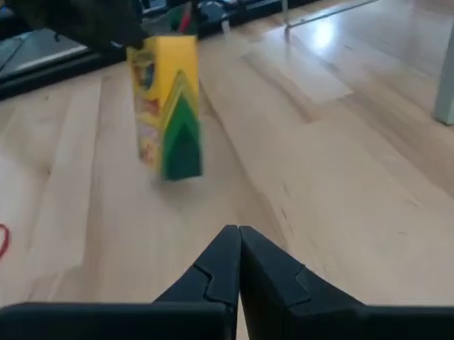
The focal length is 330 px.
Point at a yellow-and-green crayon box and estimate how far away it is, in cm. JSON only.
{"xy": [162, 64], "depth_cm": 20.8}
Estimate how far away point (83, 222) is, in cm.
26.9
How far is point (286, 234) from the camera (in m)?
0.21
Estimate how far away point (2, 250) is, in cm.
26.4
